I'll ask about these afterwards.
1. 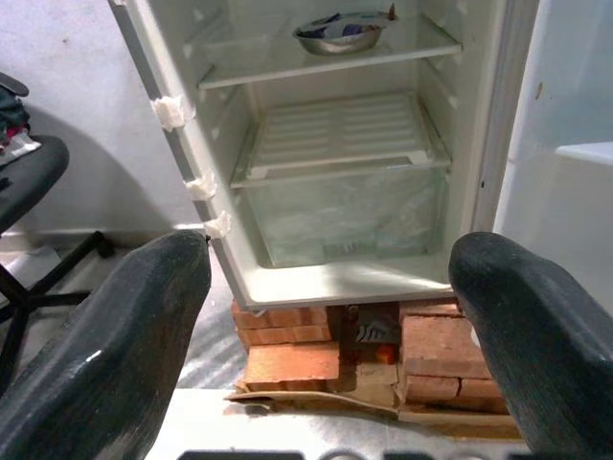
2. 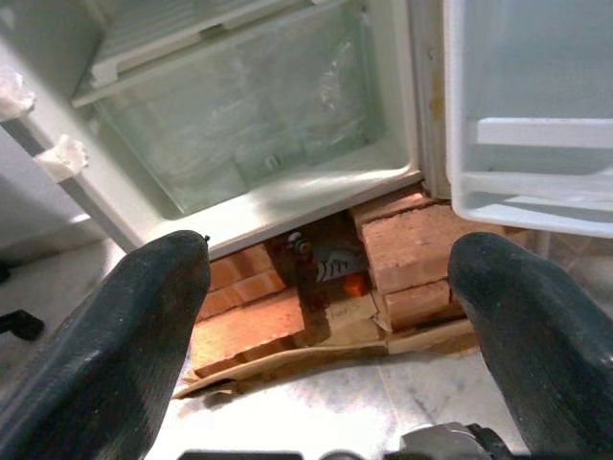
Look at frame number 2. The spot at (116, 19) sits 0.60m from the camera.
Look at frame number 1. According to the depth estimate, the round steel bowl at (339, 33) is 0.58m from the camera.
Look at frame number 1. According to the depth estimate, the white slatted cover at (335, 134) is 0.74m from the camera.
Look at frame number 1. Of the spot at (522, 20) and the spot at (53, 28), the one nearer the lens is the spot at (522, 20).
